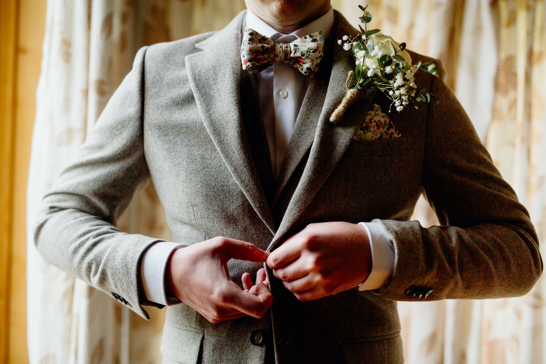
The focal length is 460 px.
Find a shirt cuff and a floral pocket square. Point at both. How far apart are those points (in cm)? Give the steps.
Shirt cuff: pixel (378, 257), depth ≈ 58.4 cm
Floral pocket square: pixel (376, 126), depth ≈ 64.7 cm
Gap across the image ≈ 17.3 cm
Depth gap = 64.7 - 58.4 = 6.3 cm
Distance = sqrt(gap across the image^2 + depth gap^2) = sqrt(17.3^2 + 6.3^2) = 18.4 cm
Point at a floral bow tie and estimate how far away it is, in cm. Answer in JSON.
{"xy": [281, 52], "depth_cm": 67.3}
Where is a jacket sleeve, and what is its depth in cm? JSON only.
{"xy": [102, 200], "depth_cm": 69.3}
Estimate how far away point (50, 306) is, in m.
0.916
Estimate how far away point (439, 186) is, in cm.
67.2
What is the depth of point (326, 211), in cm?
63.1
